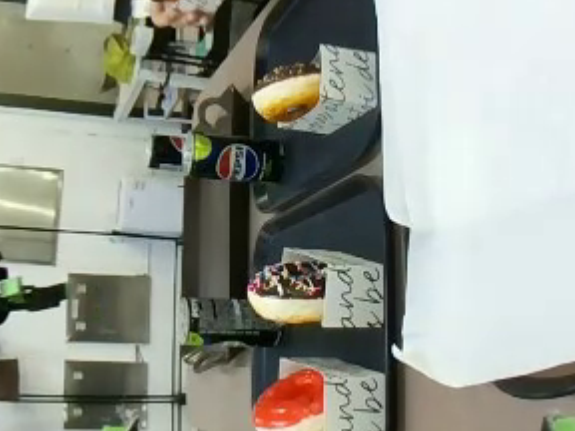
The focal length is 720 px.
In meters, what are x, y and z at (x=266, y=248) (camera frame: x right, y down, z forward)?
(-0.025, 0.038, 0.842)

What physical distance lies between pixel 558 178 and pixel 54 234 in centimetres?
422.1

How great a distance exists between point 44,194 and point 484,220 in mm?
4187

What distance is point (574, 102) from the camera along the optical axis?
36.4 centimetres

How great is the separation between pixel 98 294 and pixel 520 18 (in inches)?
166.11

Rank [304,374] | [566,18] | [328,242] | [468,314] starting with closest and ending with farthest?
[566,18], [468,314], [304,374], [328,242]

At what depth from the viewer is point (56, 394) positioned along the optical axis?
13.795 ft

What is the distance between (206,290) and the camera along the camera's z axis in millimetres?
1046

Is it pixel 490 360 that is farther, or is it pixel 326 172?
pixel 326 172

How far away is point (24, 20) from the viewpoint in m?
4.377

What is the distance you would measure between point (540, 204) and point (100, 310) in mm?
4219

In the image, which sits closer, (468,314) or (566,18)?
(566,18)

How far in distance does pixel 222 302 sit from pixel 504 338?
43.9 centimetres

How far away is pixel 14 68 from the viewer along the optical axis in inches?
170.97

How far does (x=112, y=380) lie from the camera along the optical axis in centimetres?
434.2

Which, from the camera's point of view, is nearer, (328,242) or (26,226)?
(328,242)

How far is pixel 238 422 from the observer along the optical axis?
0.899m

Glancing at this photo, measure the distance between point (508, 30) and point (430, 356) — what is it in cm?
21.5

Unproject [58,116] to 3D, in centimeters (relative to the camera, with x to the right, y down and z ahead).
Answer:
(-144.8, -62.7, 440.3)

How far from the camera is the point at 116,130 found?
451.5cm

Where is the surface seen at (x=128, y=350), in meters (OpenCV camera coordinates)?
(-0.996, 0.837, 4.399)

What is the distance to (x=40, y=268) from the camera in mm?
4241

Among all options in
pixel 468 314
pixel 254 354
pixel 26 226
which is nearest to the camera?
pixel 468 314
